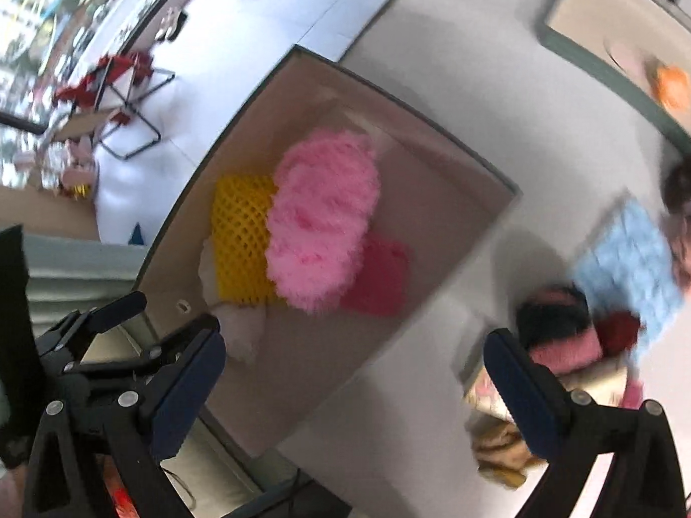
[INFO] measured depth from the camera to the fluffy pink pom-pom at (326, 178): 22.4 centimetres.
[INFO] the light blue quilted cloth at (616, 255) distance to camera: 19.8 centimetres.
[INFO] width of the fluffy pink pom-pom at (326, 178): 7.5 centimetres.
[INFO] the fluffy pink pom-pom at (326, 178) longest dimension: 14.1 centimetres.
